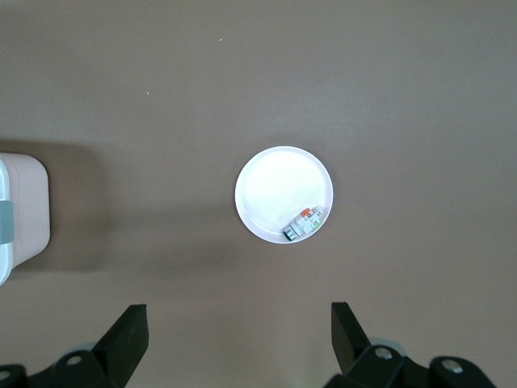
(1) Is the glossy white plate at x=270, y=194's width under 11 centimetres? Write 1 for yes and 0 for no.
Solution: 0
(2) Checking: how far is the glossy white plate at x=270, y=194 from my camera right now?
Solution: The glossy white plate at x=270, y=194 sits about 0.601 metres away.
